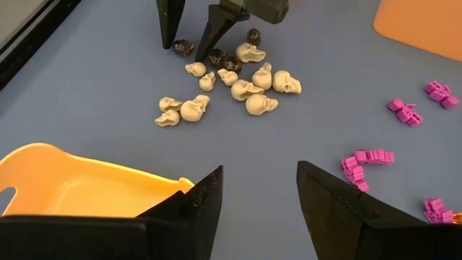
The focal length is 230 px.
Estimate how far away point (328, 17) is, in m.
0.314
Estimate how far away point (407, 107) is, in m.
0.248
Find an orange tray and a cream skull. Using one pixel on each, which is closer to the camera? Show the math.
Orange tray: pixel (66, 184), depth ≈ 21.2 cm
Cream skull: pixel (286, 85), depth ≈ 25.4 cm
Compare the depths: 21.2 < 25.4
Answer: orange tray
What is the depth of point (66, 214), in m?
0.204
